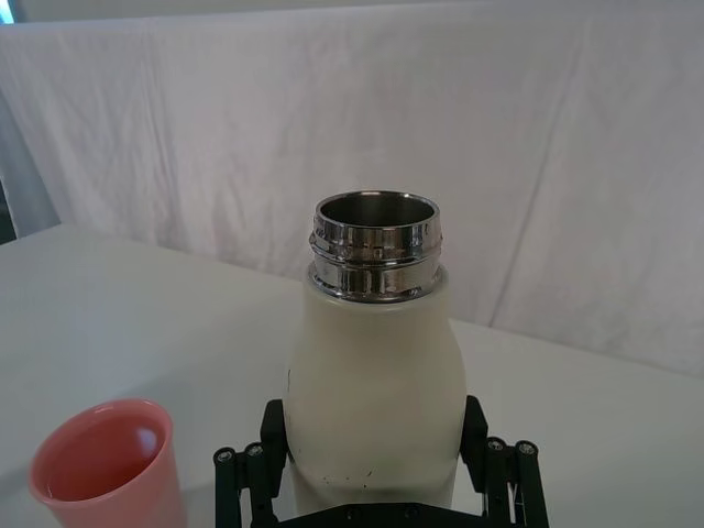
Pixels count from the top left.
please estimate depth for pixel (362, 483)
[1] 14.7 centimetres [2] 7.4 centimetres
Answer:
[1] 14.7 centimetres
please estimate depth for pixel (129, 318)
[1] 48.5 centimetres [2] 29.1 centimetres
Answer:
[1] 48.5 centimetres
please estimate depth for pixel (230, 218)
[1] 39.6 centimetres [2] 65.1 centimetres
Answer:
[2] 65.1 centimetres
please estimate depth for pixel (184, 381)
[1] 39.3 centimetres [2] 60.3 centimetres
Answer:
[1] 39.3 centimetres
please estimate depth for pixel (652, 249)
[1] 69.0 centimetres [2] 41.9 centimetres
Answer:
[2] 41.9 centimetres
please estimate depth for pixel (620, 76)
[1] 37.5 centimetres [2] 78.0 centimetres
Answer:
[1] 37.5 centimetres
